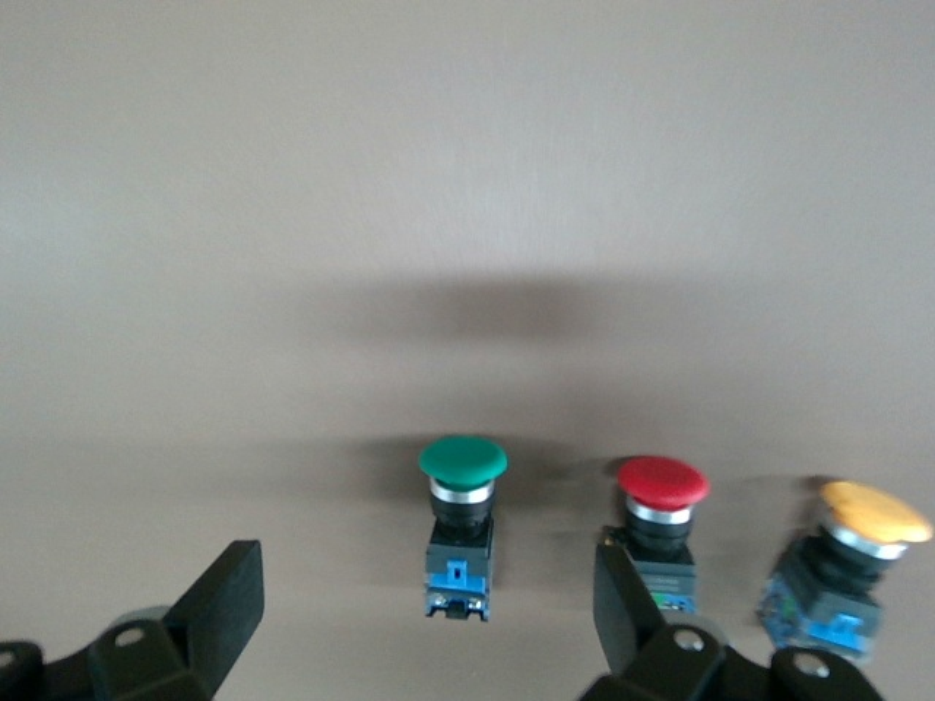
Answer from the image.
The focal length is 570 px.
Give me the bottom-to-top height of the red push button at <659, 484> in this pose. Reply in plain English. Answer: As it sits, the red push button at <659, 484> is 2.9 cm tall.
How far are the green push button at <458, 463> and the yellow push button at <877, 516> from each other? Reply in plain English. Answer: The vector from the green push button at <458, 463> to the yellow push button at <877, 516> has a length of 17.9 cm.
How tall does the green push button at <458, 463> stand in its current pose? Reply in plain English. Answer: The green push button at <458, 463> stands 3.8 cm high.
